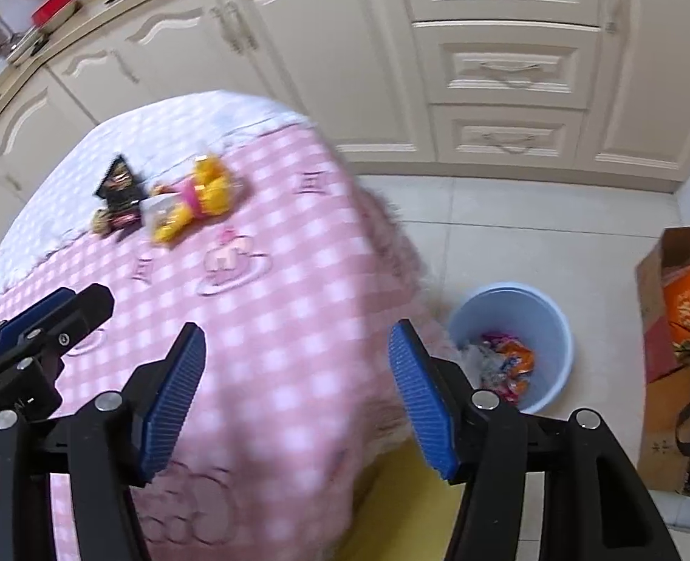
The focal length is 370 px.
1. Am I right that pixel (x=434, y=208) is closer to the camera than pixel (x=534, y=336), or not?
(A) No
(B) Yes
A
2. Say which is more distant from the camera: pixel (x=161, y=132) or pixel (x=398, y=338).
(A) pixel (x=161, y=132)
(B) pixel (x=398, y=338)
A
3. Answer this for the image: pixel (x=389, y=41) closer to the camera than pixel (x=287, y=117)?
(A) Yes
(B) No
B
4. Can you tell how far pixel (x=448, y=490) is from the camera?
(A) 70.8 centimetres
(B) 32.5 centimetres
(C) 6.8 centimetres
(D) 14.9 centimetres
B
